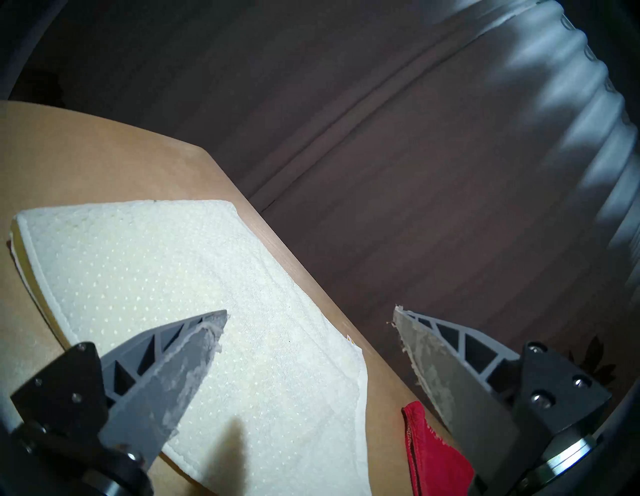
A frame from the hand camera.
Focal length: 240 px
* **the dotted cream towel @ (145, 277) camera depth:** 0.180 m.
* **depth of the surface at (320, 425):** 0.216 m.
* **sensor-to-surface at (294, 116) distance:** 0.967 m.
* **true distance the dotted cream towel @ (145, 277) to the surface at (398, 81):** 1.109 m.
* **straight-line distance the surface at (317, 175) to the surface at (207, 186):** 0.676 m.
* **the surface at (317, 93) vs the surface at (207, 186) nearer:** The surface at (207, 186).
